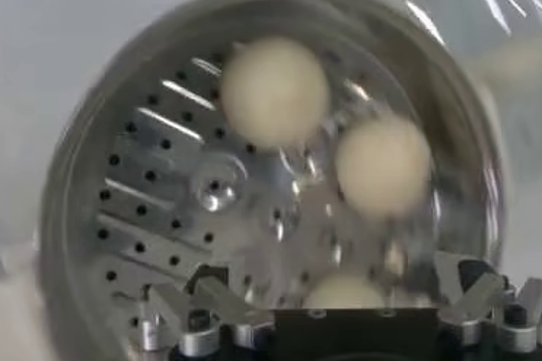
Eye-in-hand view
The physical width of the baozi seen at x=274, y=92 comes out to 7 centimeters.
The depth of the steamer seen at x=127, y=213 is 31 centimeters.
